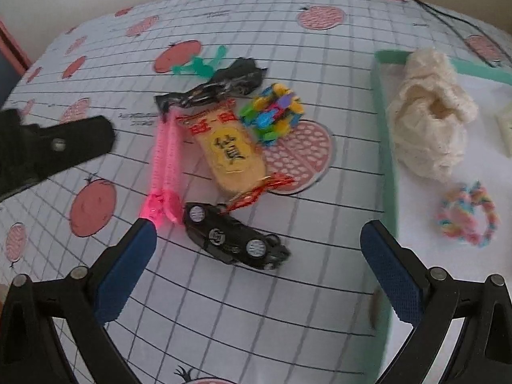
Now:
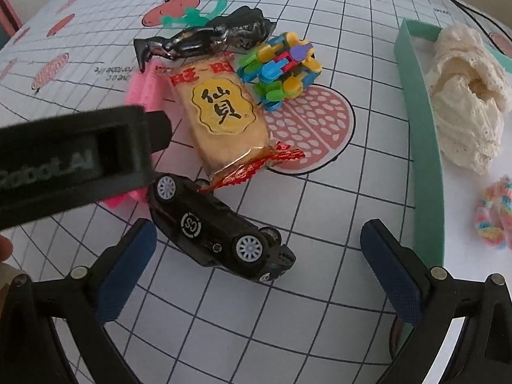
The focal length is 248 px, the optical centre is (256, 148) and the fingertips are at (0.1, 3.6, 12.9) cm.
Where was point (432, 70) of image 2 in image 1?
[396, 99]
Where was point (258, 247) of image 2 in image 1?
[262, 246]
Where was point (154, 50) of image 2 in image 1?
[171, 103]
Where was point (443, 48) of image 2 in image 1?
[407, 75]
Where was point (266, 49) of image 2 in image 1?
[260, 100]
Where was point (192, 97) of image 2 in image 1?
[208, 145]
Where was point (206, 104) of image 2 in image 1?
[218, 150]
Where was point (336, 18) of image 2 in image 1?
[319, 53]
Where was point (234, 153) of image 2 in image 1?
[242, 185]
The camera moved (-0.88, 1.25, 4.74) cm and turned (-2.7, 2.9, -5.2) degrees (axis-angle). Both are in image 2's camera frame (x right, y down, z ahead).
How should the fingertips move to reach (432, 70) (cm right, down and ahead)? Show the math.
In image 1: (396, 99)
Lens distortion: too large to triangulate
Estimated depth ≈ 12.2 cm
Right of the camera ≈ 11.1 cm
Down from the camera ≈ -4.9 cm
From the fingertips = (right, down, depth) − fingertips = (11.1, -4.9, 12.2) − (0.1, 3.6, 12.9) = (11.0, -8.5, -0.7) cm
Between the fingers? no
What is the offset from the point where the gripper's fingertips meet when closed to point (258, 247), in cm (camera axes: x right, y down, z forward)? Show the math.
In image 1: (262, 246)
Lens distortion: small
Without the rotation = (262, 246) rotated by (2.7, -2.9, 5.2) degrees = (241, 232)
Parallax in x = 241 − 258 = -17 px
Pixels from centre = 241 − 256 = -15 px
Depth = (focal length × move right − pixels from centre × move ahead) / parallax = (248 × (-0.88) − (-15) × 4.74) / (-17) = (-218.24 − (-71.1)) / (-17) = -147.14 / (-17) = 8.7 cm
Right of the camera ≈ 0.1 cm
Down from the camera ≈ 3.6 cm
From the fingertips = (right, down, depth) − fingertips = (0.1, 3.6, 8.7) − (0.1, 3.6, 12.9) = (0.0, 0.0, -4.2) cm
Between the fingers? maybe
